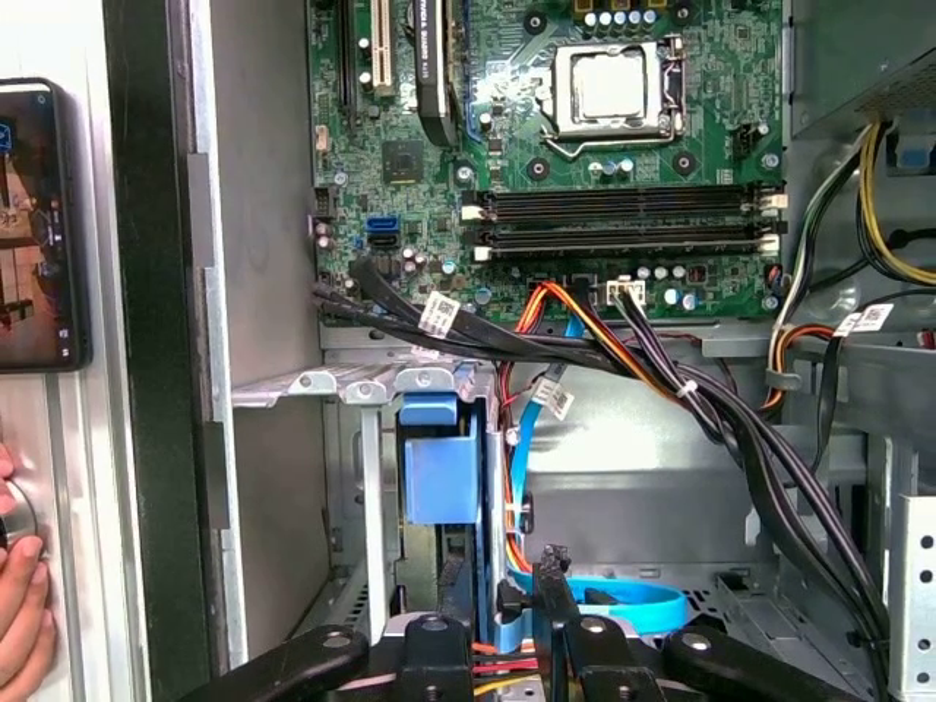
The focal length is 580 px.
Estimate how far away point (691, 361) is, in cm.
31.6
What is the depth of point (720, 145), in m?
0.296
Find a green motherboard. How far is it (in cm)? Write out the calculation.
Location: (667, 205)
Edges: (315, 161), (781, 161)
Span in the image = 781 - 315 = 466 px
True span ~ 24.3 cm
Distance = focal length * true span / span in the image = 580 * 24.3 / 466 = 30.2 cm
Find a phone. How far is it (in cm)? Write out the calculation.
Location: (44, 310)
Edges: (45, 81), (45, 372)
Span in the image = 372 - 81 = 291 px
True span ~ 16.5 cm
Distance = focal length * true span / span in the image = 580 * 16.5 / 291 = 32.9 cm
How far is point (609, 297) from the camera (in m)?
0.282
